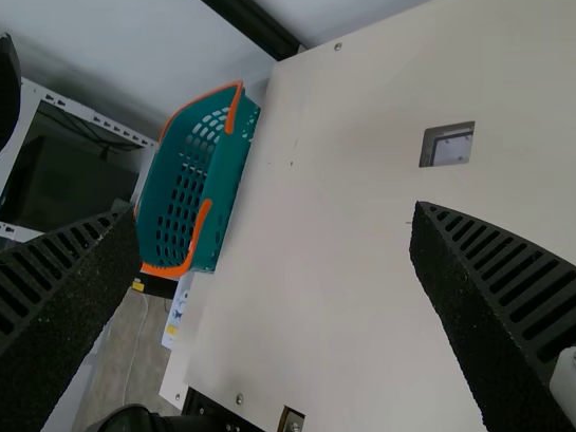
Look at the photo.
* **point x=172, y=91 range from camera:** 119.7cm.
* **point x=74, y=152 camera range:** 125.5cm.
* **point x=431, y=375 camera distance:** 39.9cm.
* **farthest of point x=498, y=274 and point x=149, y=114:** Point x=149, y=114.
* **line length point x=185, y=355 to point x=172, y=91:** 73.3cm.
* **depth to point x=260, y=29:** 73.7cm.
